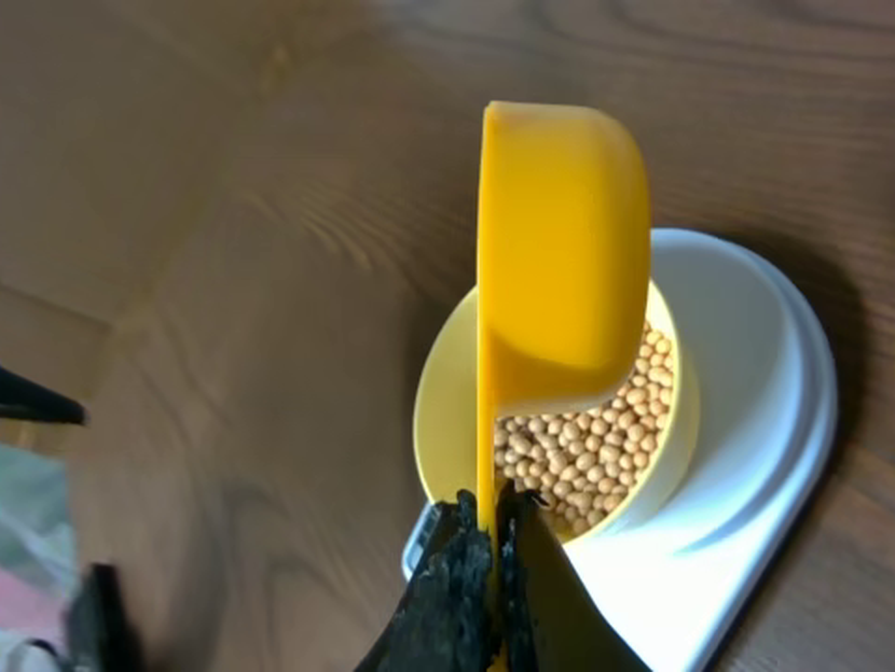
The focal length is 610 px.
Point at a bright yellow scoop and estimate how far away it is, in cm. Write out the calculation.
Position in the image: (564, 195)
Edges: (479, 319), (641, 320)
Size in the image = sqrt((641 - 479)^2 + (320 - 319)^2) = 162 px
Actual size: about 2.7 cm
Depth = focal length * actual size / size in the image = 610 * 2.7 / 162 = 10.2 cm
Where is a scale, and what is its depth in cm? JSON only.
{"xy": [672, 570], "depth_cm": 22.5}
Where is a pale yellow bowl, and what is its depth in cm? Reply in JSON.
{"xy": [444, 409], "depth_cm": 26.5}
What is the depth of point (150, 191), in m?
0.831
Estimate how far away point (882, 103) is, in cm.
26.3
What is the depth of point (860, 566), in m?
0.208
